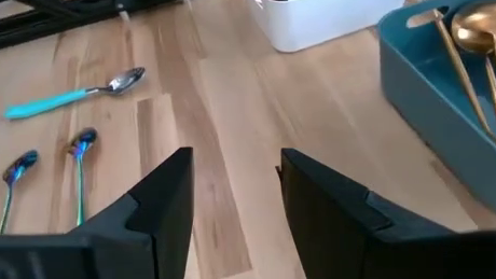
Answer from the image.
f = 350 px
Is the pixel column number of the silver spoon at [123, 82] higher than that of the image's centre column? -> no
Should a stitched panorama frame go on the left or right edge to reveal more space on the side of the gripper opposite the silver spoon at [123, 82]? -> right
